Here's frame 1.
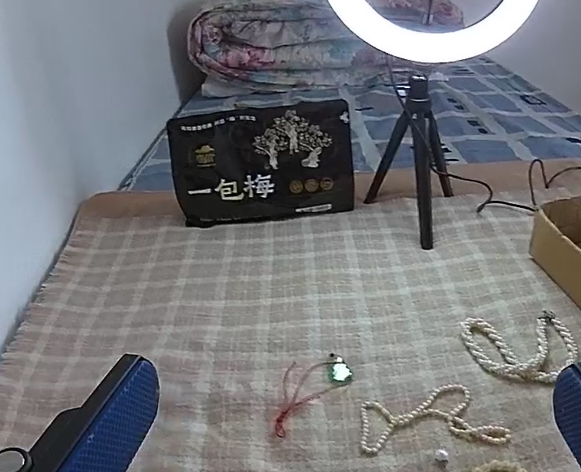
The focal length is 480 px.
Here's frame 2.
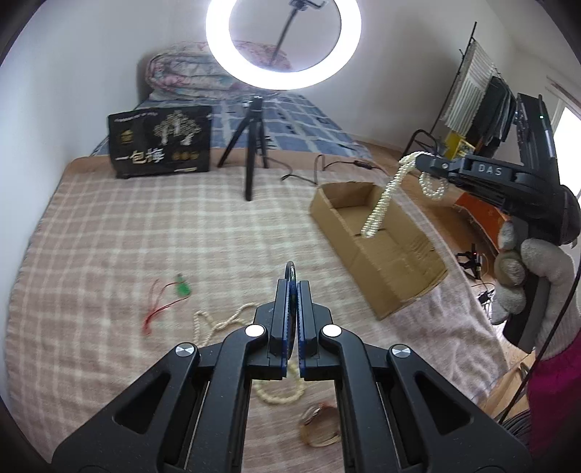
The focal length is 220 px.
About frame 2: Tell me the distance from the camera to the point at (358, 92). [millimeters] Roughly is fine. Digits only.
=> 1524
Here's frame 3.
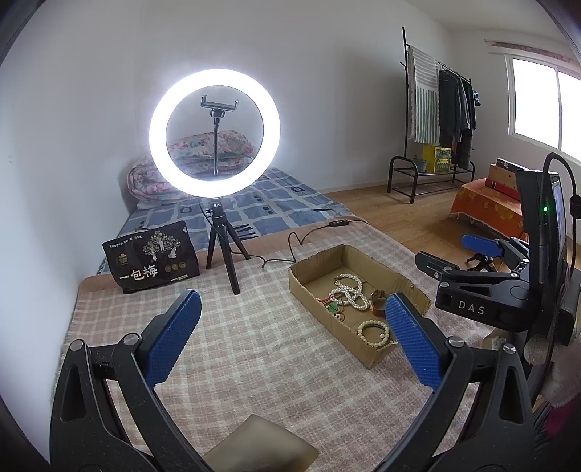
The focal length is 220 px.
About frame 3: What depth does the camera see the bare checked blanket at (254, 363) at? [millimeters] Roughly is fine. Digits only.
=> 320
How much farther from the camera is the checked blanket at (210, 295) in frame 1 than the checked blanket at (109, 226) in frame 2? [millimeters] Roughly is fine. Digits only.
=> 211
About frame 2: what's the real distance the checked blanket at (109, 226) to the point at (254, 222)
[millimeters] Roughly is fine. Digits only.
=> 269
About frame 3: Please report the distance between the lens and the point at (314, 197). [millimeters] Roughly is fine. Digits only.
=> 1062
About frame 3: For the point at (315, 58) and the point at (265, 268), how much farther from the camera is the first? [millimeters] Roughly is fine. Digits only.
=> 859
